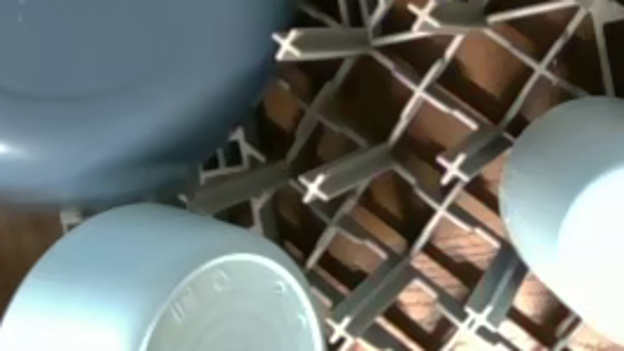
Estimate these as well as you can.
Q: the spot at pixel (x=506, y=215) or the spot at pixel (x=597, y=191) nearer to camera
A: In this photo, of the spot at pixel (x=506, y=215) and the spot at pixel (x=597, y=191), the one closer to the camera is the spot at pixel (x=597, y=191).
Q: What's the distance to the spot at pixel (x=208, y=56) from the camera position? I need it in centimetres.
A: Relative to the camera, the spot at pixel (x=208, y=56) sits at a depth of 29.1 centimetres.
Q: Which one's nearer, the spot at pixel (x=396, y=252) or the spot at pixel (x=546, y=84)?
A: Between the spot at pixel (x=396, y=252) and the spot at pixel (x=546, y=84), the one closer to the camera is the spot at pixel (x=546, y=84).
Q: Let me check the distance from the spot at pixel (x=546, y=84) to the spot at pixel (x=396, y=252). I need it in centimetres.
A: The segment joining the spot at pixel (x=546, y=84) and the spot at pixel (x=396, y=252) has a length of 10.7 centimetres.
Q: Give me the depth of the spot at pixel (x=476, y=245). I need it in centimetres.
A: The camera depth at the spot at pixel (x=476, y=245) is 34.9 centimetres.
Q: Between the spot at pixel (x=597, y=191) and the spot at pixel (x=450, y=328), how far is it? I need it in centimetres.
A: Measured point to point, the spot at pixel (x=450, y=328) and the spot at pixel (x=597, y=191) are 17.1 centimetres apart.
Q: Distance of the spot at pixel (x=450, y=328) from the lens? I need it in centimetres.
A: The distance from the camera to the spot at pixel (x=450, y=328) is 36.2 centimetres.
